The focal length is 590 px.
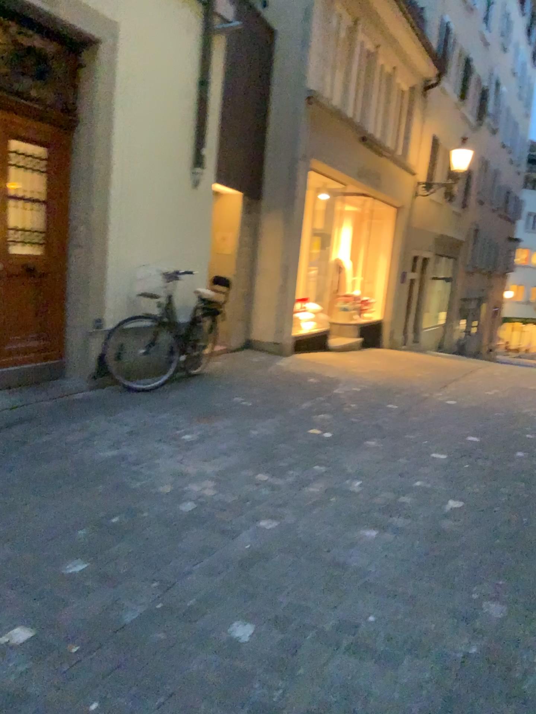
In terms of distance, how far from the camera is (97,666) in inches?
73.7

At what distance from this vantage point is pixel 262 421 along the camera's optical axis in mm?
4852

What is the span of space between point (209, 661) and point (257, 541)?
0.85 metres

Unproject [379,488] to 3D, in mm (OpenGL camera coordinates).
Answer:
(678, -836, -3576)

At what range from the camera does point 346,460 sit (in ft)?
13.4

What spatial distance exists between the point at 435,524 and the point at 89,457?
2.02 m

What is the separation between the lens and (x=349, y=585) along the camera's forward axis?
2438 millimetres

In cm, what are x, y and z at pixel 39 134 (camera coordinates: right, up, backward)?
(-182, 173, -476)

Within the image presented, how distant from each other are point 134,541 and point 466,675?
56.9 inches

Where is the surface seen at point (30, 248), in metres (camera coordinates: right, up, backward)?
(-1.90, 0.81, -4.79)

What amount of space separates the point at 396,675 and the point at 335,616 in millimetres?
344

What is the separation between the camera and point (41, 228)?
16.1 ft

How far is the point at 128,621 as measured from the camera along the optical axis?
2.10 m

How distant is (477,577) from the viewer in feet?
8.48

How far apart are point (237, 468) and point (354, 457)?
0.91 metres

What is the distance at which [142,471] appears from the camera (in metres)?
3.47

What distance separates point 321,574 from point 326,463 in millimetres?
1493

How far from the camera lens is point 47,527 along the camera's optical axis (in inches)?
106
